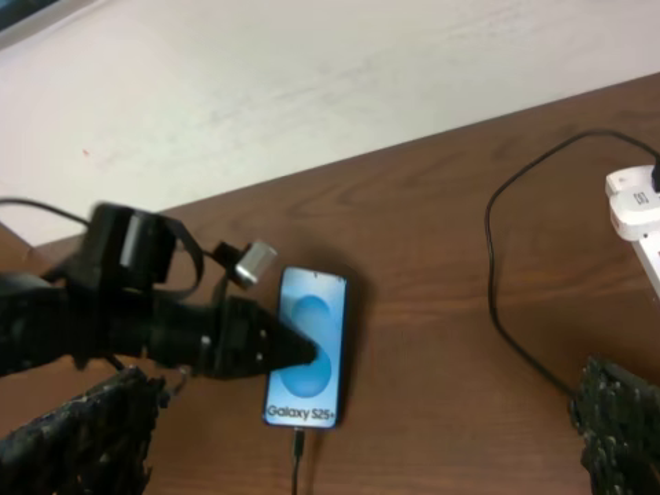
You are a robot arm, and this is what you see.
forward reach from the fingertips to the phone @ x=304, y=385 (millimeters) = 274
the phone offset left or right of the gripper (millimeters) = 50 left
